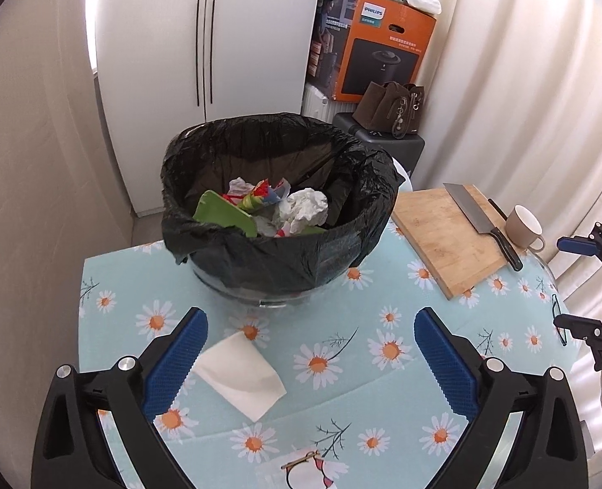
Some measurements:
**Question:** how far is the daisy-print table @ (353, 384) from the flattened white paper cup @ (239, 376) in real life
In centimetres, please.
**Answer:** 14.6 centimetres.

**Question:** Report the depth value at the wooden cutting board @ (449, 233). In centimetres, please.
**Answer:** 46.9 centimetres.

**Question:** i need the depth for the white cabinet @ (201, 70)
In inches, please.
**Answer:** 34.9 inches.

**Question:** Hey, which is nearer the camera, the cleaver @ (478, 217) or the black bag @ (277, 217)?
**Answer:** The black bag.

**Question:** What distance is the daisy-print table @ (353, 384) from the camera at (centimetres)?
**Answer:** 29.2 centimetres.

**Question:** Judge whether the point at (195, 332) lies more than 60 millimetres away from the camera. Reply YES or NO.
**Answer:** YES.

